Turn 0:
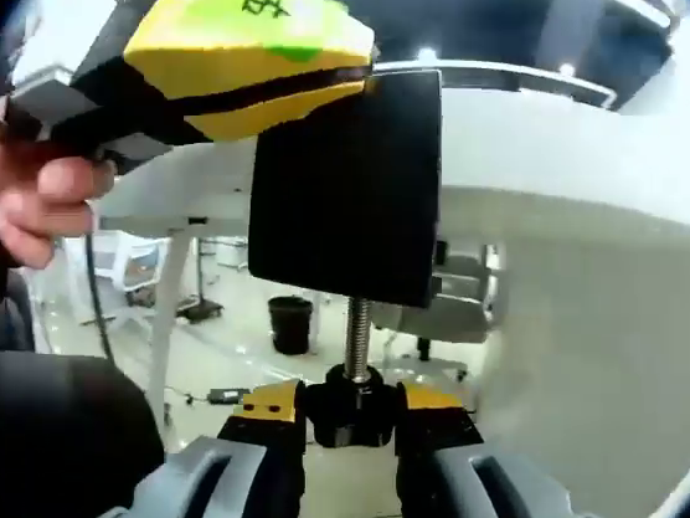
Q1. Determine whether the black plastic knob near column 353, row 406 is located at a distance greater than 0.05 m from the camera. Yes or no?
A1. Yes

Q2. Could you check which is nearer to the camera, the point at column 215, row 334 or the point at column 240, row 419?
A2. point at column 240, row 419

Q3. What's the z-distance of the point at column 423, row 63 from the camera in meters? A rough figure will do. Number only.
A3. 2.3

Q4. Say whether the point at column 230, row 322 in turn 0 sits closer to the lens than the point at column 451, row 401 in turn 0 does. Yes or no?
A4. No

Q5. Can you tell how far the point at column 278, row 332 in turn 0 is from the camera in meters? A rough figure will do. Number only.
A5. 1.4

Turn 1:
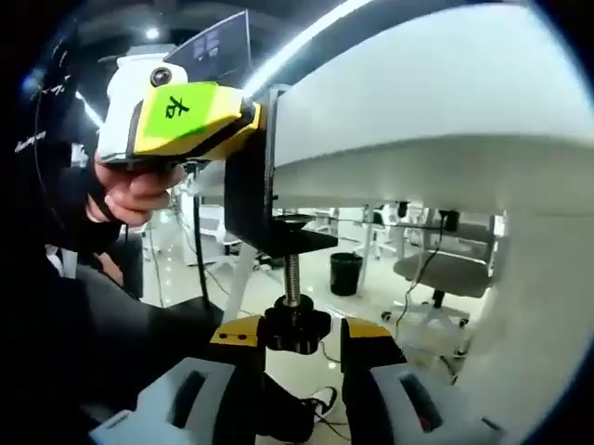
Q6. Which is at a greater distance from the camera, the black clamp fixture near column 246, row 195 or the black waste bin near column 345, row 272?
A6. black waste bin

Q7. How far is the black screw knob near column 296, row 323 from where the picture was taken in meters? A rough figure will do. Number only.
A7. 0.1

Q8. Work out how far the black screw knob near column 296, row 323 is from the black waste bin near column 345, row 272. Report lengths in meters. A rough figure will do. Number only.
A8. 1.3

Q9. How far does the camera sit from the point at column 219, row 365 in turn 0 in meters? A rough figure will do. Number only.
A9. 1.2

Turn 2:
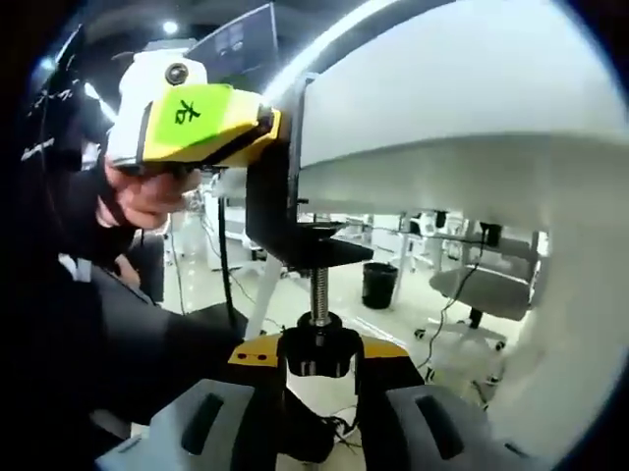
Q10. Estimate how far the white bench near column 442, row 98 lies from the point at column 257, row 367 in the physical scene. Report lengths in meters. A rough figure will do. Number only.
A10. 0.1

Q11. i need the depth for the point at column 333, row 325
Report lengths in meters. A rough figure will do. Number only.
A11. 0.1

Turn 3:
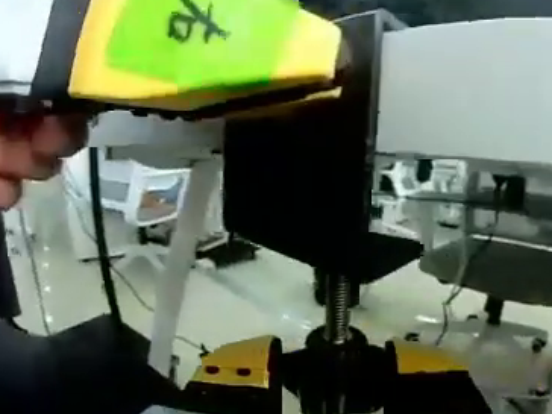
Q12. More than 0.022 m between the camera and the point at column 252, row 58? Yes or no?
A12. Yes

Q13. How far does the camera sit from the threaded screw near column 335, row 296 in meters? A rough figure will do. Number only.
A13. 0.1

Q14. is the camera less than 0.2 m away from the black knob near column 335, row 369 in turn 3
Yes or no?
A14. Yes

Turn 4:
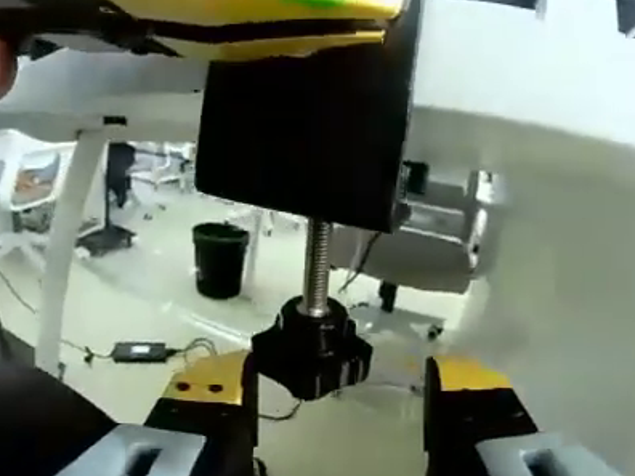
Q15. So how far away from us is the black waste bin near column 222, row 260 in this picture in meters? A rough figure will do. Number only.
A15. 1.3

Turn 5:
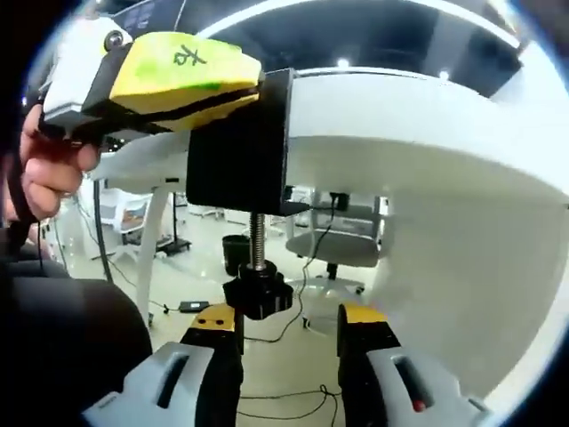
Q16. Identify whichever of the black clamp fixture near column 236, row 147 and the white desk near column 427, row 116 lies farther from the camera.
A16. black clamp fixture

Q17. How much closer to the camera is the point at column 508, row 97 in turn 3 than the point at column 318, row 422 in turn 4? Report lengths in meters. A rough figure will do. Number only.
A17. 0.8

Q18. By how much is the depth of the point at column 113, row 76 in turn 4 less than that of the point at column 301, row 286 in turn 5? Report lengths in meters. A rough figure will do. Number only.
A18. 1.1

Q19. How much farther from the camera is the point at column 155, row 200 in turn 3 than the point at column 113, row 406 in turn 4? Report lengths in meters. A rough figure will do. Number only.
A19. 0.8

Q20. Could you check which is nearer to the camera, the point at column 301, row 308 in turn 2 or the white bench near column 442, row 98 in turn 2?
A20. white bench near column 442, row 98 in turn 2

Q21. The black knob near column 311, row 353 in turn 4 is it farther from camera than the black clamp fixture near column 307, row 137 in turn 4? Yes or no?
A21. Yes

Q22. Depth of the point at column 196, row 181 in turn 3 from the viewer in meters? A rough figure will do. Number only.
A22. 0.7

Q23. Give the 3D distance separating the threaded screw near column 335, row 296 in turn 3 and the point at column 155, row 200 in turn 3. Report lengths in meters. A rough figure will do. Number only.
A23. 1.5

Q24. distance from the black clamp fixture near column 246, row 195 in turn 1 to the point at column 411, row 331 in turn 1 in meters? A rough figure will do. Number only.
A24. 1.1

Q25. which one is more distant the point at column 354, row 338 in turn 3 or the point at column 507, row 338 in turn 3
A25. point at column 507, row 338 in turn 3

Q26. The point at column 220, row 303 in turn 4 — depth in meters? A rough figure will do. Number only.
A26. 1.3

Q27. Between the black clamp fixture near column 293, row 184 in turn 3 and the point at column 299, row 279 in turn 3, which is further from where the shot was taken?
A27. point at column 299, row 279 in turn 3

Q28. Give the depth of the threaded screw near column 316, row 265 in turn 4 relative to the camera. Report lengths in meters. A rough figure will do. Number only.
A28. 0.1

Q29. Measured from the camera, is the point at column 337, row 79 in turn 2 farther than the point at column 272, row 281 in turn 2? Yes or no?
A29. No

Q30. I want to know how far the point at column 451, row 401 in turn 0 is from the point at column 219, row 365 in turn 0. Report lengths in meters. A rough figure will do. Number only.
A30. 1.4

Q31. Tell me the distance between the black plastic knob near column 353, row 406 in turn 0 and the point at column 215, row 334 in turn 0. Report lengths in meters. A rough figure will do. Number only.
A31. 1.7

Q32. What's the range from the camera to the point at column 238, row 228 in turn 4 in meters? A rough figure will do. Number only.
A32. 1.5

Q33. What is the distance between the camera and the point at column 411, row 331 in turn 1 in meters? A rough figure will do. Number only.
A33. 0.8

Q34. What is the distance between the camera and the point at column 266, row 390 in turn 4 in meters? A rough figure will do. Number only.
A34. 0.9

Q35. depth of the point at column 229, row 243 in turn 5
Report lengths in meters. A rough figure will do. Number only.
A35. 1.3

